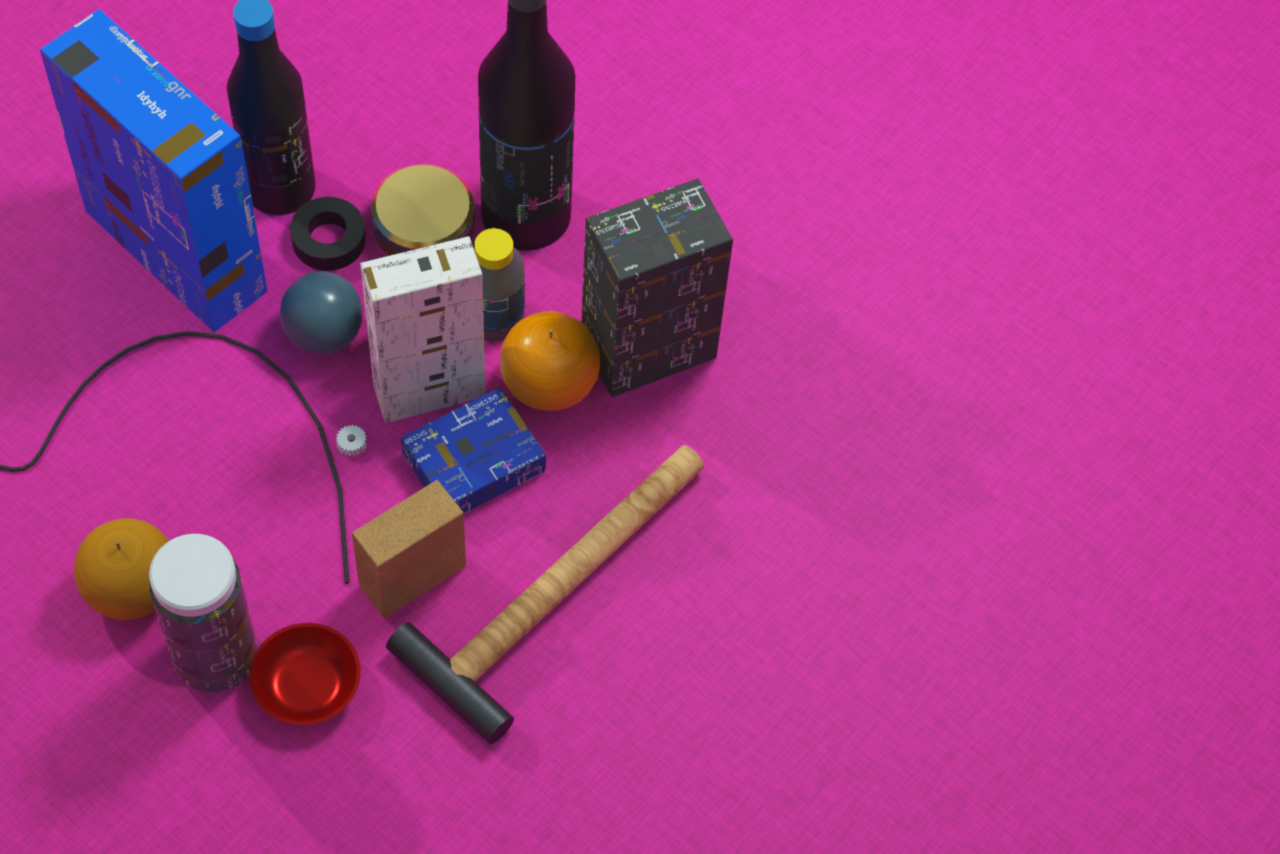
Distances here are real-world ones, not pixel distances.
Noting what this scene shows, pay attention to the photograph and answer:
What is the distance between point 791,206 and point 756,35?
0.184 meters

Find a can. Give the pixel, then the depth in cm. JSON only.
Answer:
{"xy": [421, 209], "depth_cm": 195.1}

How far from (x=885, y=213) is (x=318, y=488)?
0.538m

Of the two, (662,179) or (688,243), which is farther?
(662,179)

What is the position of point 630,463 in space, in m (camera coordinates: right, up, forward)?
(-0.008, -0.029, 1.885)

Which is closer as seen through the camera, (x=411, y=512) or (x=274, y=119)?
(x=411, y=512)

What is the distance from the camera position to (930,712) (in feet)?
5.880

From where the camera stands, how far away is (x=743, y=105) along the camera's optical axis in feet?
6.763

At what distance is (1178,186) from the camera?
2040 millimetres

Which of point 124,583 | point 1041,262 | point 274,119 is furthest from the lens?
point 1041,262

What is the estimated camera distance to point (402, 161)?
79.39 inches

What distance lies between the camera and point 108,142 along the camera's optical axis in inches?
71.19

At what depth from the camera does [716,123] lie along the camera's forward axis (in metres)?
2.051

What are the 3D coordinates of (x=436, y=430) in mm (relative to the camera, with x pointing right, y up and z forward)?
(-160, -3, 1859)

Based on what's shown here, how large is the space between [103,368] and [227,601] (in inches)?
12.73

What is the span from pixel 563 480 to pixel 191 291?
336mm

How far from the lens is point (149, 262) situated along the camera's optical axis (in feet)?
6.343

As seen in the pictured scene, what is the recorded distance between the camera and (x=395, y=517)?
1.749 metres

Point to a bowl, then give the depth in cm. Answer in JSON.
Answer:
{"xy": [305, 673], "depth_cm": 178.1}
